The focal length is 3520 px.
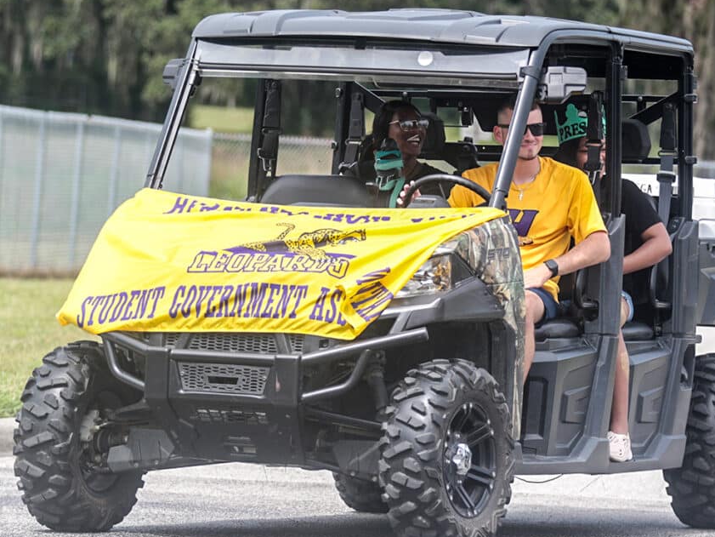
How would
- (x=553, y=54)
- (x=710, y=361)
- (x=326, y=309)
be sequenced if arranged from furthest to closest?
1. (x=710, y=361)
2. (x=553, y=54)
3. (x=326, y=309)

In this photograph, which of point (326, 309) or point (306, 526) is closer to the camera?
point (326, 309)

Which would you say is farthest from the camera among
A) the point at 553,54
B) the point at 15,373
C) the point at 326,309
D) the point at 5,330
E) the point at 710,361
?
the point at 5,330

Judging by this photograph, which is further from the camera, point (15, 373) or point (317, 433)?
point (15, 373)

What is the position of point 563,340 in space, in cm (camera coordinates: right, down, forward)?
(88, 31, 1513)

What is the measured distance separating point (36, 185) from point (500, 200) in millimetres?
32780

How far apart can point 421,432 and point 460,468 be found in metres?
0.59

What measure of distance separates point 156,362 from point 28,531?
1.60m

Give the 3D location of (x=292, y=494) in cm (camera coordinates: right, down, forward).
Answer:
(-36, 125, 1953)

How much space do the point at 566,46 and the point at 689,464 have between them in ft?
9.42

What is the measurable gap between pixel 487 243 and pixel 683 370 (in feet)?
12.9

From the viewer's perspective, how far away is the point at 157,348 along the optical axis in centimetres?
1315

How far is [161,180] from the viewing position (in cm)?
1513

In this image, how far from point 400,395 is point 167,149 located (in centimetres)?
253

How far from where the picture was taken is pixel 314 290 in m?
12.6

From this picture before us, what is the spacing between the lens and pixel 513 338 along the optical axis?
13.7 metres

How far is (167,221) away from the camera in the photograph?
13833mm

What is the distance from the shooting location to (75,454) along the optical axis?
13.9 meters

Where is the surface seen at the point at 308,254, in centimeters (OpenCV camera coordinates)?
(-18, -5, 1303)

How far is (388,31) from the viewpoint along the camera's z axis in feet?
46.6

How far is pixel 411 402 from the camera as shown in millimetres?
12812

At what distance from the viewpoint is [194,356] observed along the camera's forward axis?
12996 millimetres

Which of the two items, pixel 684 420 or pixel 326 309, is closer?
pixel 326 309
